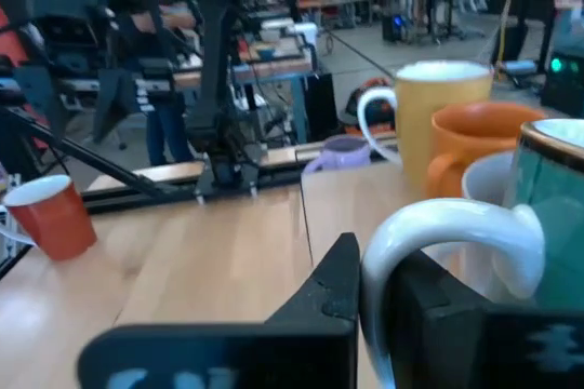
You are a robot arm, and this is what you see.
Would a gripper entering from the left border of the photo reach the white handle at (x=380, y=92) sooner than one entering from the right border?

no

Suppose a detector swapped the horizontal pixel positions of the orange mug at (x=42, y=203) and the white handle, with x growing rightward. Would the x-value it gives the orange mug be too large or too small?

too large

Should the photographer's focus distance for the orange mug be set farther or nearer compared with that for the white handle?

farther

